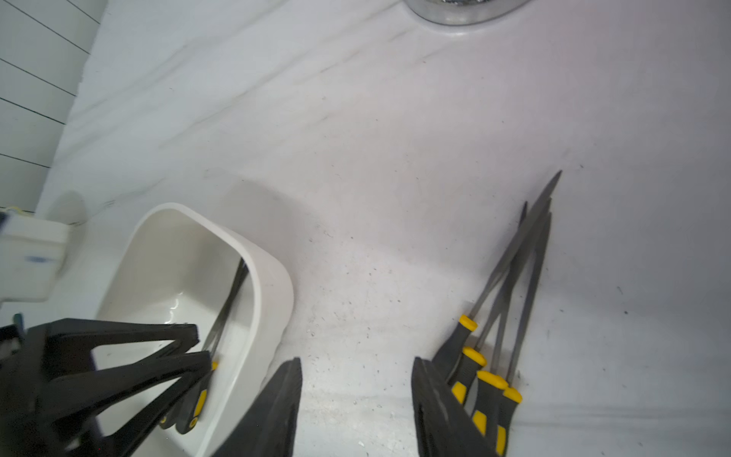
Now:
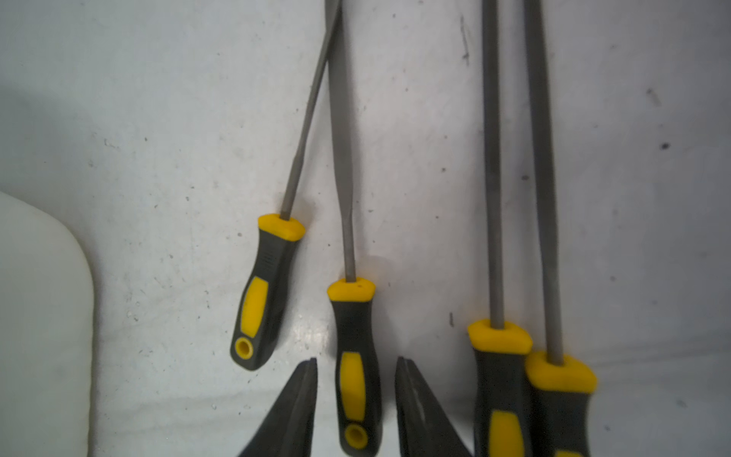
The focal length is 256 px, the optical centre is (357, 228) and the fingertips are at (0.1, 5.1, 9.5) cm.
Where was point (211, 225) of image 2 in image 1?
[382, 292]
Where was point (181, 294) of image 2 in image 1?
[350, 326]
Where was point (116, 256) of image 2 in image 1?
[310, 294]
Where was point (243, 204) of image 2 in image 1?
[405, 286]
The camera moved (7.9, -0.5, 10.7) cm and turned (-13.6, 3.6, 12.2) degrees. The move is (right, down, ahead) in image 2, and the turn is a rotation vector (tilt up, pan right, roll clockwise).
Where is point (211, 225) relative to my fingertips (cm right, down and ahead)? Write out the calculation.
In image 1: (382, 292)
Lens distortion: small
Corrected for the turn = (382, 292) rotated by (13.6, -3.6, -12.2) degrees = (372, 225)
Parallax in x = 372 − 211 = 161 px
Pixels from centre = 372 − 357 = 15 px
Depth = (focal length × move right − pixels from centre × move ahead) ÷ parallax = (256 × 7.9 − 15 × 10.7) ÷ 161 = (2022.4 − 160.5) ÷ 161 = 1861.9 ÷ 161 = 11.6 cm
Right of the camera = (x − centre x) × depth ÷ focal length = (211 − 357) × 11.6 ÷ 256 = -6.6 cm
Down from the camera = (y − centre y) × depth ÷ focal length = (225 − 228) × 11.6 ÷ 256 = -0.1 cm
Offset = (right, down, depth) − fingertips = (-6.6, -0.1, 11.6) − (0.1, 5.1, 9.5) = (-6.7, -5.2, 2.1) cm
Between the fingers? no
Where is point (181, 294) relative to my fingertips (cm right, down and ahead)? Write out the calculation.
In image 1: (350, 326)
Lens distortion: small
Corrected for the turn = (350, 326) rotated by (13.6, -3.6, -12.2) degrees = (348, 262)
Parallax in x = 348 − 181 = 167 px
Pixels from centre = 348 − 357 = -9 px
Depth = (focal length × move right − pixels from centre × move ahead) ÷ parallax = (256 × 7.9 − (-9) × 10.7) ÷ 167 = (2022.4 − (-96.3)) ÷ 167 = 2118.7 ÷ 167 = 12.7 cm
Right of the camera ≈ -8.7 cm
Down from the camera ≈ 3.1 cm
Offset = (right, down, depth) − fingertips = (-8.7, 3.1, 12.7) − (0.1, 5.1, 9.5) = (-8.8, -2.0, 3.2) cm
Between the fingers? no
